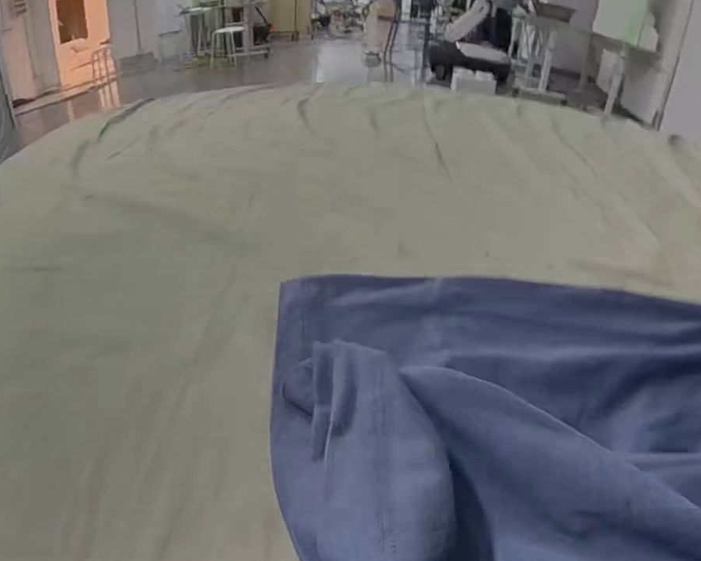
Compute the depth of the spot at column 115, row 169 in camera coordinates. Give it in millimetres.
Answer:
560 millimeters
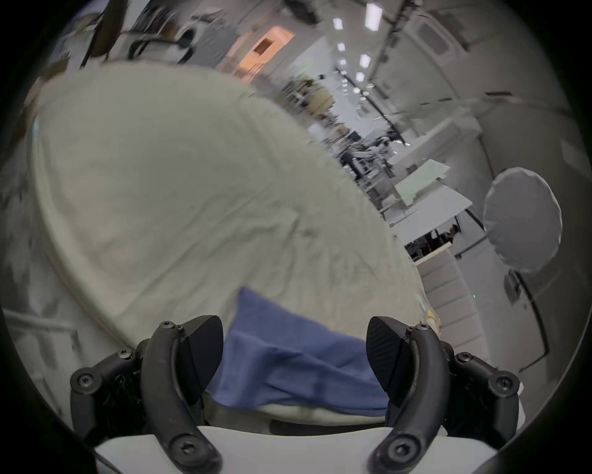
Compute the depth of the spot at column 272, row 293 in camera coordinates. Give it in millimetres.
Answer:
192 millimeters
